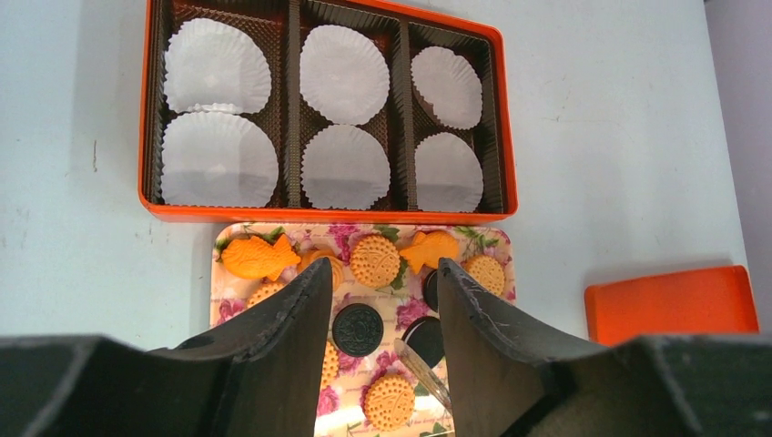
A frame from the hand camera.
To reach the paper cup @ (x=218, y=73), which way would the black cookie @ (x=358, y=325) need to slide across the image, right or left?

Left

In the photo, is the paper cup right or left of the orange cookie @ (x=373, y=255)?

Left

Is the orange cookie @ (x=373, y=255) wider than 9 cm in width? Answer yes or no.

No

With respect to the picture, does the orange cookie @ (x=373, y=255) head down or up to reach the paper cup?

Up

To drag the paper cup across to the black cookie @ (x=358, y=325), does it go up or down in the image?

Down

